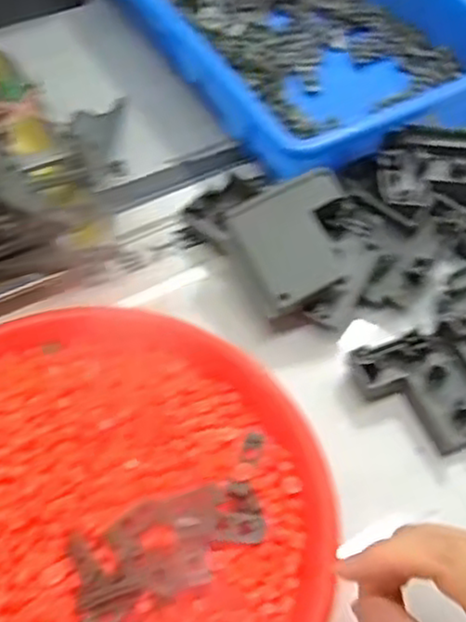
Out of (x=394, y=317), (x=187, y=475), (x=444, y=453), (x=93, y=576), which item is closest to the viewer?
(x=93, y=576)

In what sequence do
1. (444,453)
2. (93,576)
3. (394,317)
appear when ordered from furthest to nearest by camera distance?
(394,317) → (444,453) → (93,576)

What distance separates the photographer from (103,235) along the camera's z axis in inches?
19.32

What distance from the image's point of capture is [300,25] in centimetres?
64.6

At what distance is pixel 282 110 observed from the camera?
0.572 metres

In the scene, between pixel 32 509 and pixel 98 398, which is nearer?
pixel 32 509

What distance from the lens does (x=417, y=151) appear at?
1.715ft

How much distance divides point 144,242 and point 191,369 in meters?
0.123

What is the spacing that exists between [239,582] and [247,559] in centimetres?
1.2

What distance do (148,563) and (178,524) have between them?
24 millimetres

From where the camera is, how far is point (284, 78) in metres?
0.606

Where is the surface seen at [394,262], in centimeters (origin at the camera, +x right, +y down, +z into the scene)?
(11.1, -3.4, 49.2)

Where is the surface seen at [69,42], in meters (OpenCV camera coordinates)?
(-0.149, -0.245, 0.649)

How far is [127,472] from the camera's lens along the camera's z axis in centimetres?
37.5

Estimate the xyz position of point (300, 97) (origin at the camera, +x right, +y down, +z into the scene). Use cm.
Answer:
(5.7, -17.9, 60.2)

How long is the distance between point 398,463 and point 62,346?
20.9 centimetres

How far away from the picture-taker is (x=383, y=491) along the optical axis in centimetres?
40.8

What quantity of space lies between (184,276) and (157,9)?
244 mm

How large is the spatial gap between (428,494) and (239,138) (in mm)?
298

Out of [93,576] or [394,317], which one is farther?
[394,317]

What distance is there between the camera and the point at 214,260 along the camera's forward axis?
493 millimetres

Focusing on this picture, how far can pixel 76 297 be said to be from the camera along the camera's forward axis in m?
0.474
